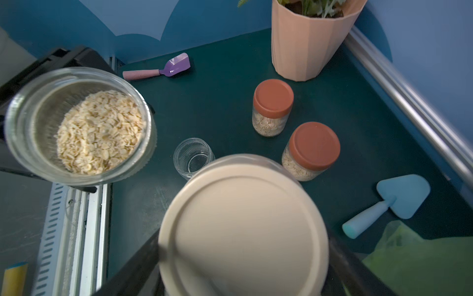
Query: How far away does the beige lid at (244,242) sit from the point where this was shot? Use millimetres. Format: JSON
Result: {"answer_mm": 80}
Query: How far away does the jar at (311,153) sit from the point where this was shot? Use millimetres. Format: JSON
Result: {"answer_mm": 284}
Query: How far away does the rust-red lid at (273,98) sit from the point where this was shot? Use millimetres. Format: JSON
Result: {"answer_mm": 339}
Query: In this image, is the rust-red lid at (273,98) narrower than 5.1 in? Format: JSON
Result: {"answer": true}
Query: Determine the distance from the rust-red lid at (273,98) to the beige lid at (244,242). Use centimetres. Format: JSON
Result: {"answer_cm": 29.6}
